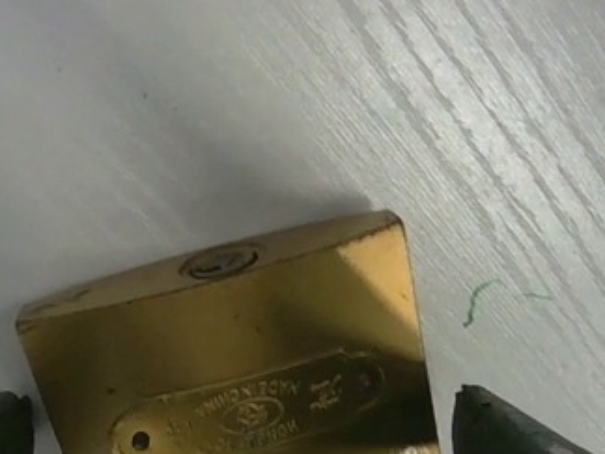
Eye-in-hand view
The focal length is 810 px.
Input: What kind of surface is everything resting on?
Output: A pale, wood-grained surface
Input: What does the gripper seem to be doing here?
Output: Reaching for a padlock
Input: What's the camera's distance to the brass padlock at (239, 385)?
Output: 13.4cm
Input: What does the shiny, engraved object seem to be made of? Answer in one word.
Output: Metal
